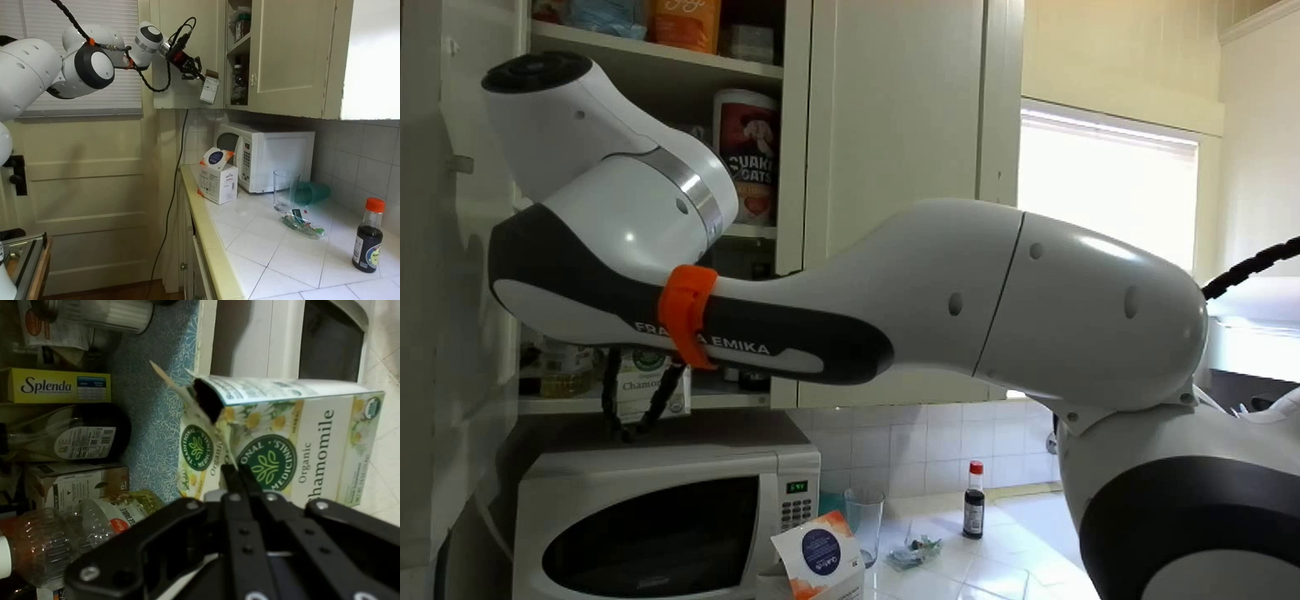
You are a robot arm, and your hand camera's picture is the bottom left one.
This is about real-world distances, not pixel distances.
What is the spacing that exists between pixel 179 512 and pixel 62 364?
1.448ft

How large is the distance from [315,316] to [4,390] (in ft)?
1.449

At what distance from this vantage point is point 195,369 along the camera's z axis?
353 millimetres

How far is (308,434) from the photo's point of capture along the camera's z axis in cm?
18.3

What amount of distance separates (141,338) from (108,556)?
38.8cm

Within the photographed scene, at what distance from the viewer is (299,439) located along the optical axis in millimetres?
181

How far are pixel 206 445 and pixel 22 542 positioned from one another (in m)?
0.235

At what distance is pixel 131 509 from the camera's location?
0.381 metres

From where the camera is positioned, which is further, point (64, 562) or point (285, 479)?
point (64, 562)

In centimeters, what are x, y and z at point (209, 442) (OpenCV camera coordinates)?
(0.5, -0.4, 17.9)

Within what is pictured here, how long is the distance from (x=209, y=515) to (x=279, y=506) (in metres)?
0.028

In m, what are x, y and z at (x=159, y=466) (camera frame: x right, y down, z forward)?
(-0.057, 0.023, 0.423)

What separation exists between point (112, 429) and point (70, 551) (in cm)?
19.2

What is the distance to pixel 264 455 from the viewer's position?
174 millimetres

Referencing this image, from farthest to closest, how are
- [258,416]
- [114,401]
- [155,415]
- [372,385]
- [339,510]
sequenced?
1. [372,385]
2. [114,401]
3. [155,415]
4. [258,416]
5. [339,510]

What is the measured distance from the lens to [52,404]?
0.443 metres

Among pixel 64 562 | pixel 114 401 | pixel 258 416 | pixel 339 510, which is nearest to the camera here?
pixel 339 510

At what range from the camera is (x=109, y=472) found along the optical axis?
1.513 feet

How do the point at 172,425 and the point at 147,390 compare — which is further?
the point at 147,390

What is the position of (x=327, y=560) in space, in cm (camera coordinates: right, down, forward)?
(3.5, 3.0, 8.6)

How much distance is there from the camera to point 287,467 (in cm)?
18.4

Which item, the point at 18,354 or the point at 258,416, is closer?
the point at 258,416

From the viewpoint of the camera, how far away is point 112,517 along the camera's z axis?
356 mm
